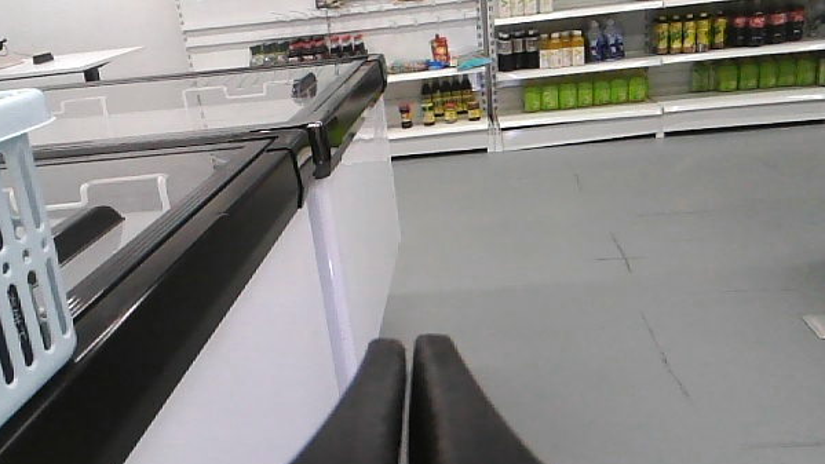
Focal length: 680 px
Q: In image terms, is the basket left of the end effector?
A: Yes.
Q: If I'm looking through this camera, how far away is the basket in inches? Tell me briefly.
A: That's 14.3 inches.
